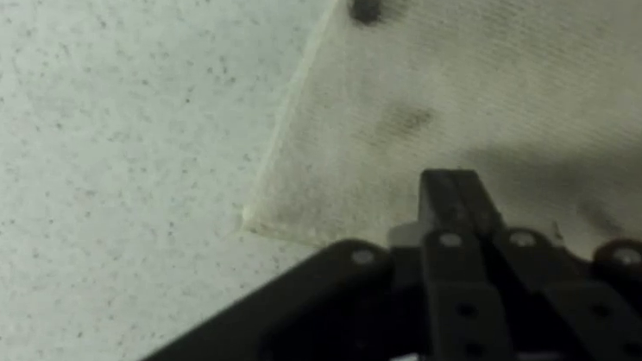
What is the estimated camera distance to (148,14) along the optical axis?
0.618 ft

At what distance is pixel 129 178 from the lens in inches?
8.53

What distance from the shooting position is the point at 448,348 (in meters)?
0.09

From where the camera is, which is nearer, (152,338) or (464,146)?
(464,146)

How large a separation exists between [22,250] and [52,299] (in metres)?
0.02

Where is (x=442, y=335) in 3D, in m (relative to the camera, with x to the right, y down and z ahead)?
(0.018, 0.022, 0.094)

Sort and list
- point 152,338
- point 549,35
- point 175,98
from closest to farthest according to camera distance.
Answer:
point 549,35 < point 175,98 < point 152,338

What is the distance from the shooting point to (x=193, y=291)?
0.24 m

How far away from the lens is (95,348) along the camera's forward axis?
255 millimetres

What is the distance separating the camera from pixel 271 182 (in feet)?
0.70

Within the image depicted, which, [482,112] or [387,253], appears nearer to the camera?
[387,253]

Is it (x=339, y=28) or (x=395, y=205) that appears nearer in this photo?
(x=339, y=28)

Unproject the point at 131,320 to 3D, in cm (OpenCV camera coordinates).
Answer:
(-7.2, 5.3, 24.7)

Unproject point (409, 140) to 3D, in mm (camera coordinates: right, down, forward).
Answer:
(28, -13, 200)

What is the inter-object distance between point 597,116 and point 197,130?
0.12m

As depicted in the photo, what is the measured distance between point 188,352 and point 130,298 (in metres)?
0.15

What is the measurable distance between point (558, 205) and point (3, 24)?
182mm

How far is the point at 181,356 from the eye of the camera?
9.7cm

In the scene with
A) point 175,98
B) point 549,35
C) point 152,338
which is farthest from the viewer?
point 152,338

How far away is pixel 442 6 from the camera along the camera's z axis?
7.01 inches

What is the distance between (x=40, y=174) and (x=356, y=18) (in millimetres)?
121

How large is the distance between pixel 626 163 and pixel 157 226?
0.15 meters

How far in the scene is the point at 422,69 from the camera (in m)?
0.19
